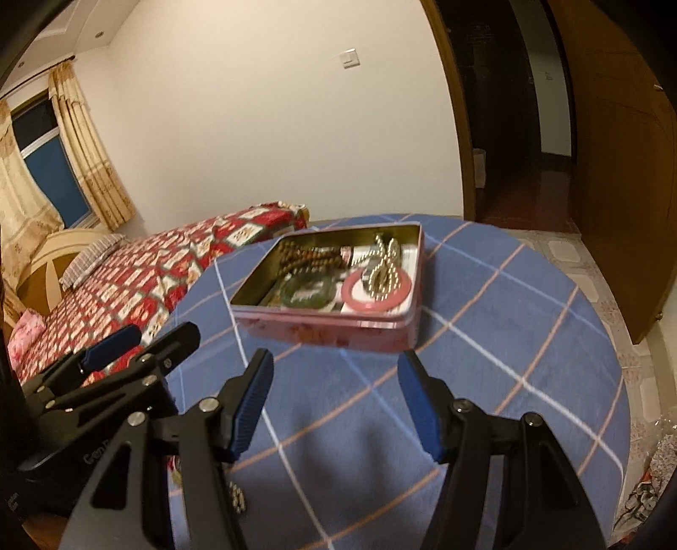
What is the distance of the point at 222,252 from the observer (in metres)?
0.523

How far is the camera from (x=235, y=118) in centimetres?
129.6

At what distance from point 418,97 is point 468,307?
3.955 ft

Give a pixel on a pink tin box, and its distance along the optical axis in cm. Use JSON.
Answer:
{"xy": [325, 326], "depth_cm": 22.6}

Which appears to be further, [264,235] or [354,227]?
[264,235]

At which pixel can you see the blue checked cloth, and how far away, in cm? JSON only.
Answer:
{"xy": [486, 305], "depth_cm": 21.9}

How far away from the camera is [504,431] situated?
62 mm

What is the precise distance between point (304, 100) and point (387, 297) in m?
1.352

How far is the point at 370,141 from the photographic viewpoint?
1.191 m

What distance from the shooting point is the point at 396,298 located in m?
0.262

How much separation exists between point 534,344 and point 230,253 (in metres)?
0.486

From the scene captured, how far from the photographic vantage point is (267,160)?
146.0 cm

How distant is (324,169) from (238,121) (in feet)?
2.166

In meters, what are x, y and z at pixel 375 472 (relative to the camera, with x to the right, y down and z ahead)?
(0.031, 0.127, 0.145)

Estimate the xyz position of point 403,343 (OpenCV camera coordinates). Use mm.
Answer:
(61, 46, 208)

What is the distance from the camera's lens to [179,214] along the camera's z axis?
6.805 feet

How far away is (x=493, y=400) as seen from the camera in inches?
6.04

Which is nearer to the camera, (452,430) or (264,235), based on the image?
(452,430)

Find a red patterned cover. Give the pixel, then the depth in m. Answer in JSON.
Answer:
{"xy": [139, 271], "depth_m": 0.689}

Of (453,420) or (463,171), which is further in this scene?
(463,171)
